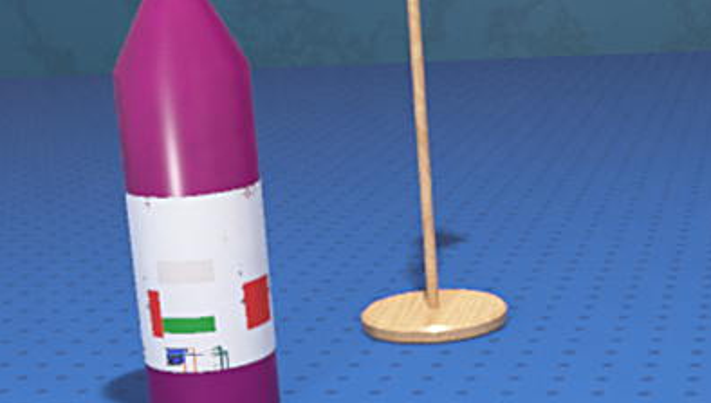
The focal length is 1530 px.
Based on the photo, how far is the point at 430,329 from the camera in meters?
1.159

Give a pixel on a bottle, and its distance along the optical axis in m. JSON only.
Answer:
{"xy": [195, 206], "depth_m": 0.985}

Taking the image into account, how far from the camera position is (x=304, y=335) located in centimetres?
121.7

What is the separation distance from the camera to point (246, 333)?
101.1 centimetres

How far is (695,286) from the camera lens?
1268 millimetres

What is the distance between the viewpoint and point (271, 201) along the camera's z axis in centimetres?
178.6

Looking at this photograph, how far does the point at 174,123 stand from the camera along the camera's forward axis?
0.974 metres

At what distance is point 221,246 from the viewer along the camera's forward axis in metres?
0.993
